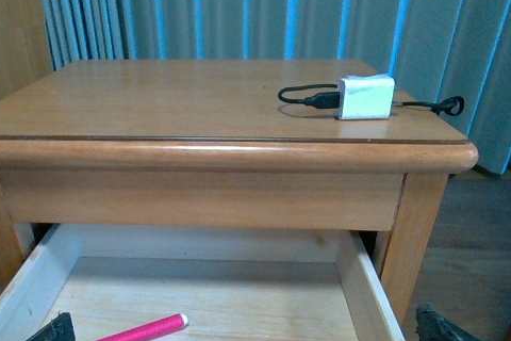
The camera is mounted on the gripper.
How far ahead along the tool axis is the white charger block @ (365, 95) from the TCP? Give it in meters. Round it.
around 0.32 m
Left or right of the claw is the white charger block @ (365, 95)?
right
